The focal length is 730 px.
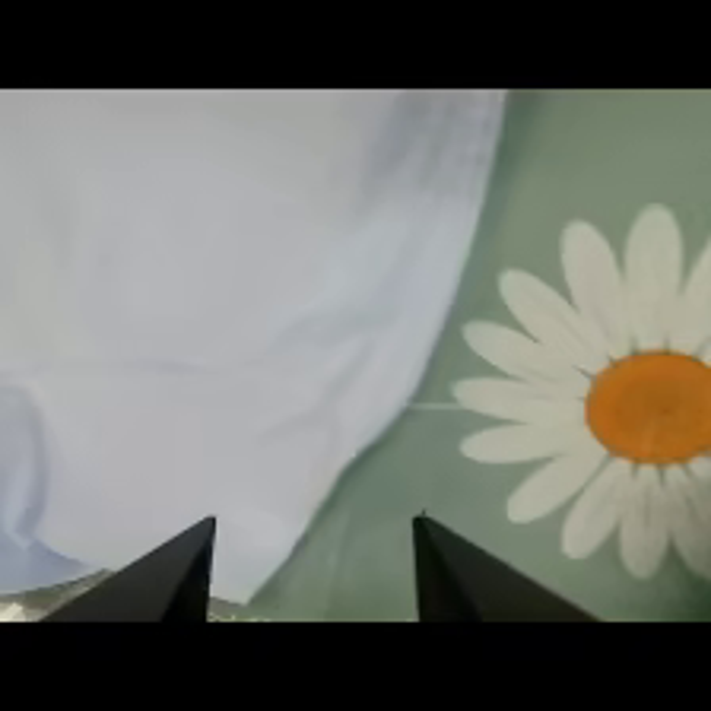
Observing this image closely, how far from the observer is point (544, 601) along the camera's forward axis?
0.141 m

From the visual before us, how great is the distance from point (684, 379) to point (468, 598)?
103mm

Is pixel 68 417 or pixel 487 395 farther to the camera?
pixel 68 417

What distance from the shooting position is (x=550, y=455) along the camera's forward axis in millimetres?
236

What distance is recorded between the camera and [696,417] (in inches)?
8.28

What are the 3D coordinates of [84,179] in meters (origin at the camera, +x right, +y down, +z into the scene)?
(-0.085, -0.082, 0.275)

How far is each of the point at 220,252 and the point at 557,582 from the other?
16.7 centimetres

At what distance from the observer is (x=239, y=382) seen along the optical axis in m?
0.280

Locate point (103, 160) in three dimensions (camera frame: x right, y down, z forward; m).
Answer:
(-0.075, -0.087, 0.268)

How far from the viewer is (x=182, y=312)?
0.912 ft

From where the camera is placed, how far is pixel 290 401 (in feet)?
0.894

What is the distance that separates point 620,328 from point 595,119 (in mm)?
58

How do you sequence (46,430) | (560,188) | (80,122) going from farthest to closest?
(46,430) → (80,122) → (560,188)

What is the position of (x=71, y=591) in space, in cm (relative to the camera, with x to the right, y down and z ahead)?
(-12.5, 10.4, 38.5)

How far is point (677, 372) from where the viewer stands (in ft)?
0.680

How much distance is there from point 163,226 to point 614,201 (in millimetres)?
153

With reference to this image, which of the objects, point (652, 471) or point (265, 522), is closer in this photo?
point (652, 471)

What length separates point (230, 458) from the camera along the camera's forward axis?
0.299 metres

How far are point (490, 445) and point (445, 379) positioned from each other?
1.08 inches

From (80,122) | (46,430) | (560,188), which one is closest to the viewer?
(560,188)

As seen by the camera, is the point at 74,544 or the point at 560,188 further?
the point at 74,544

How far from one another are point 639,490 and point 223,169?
17.1 centimetres

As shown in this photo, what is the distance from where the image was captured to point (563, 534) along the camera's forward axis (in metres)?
0.247
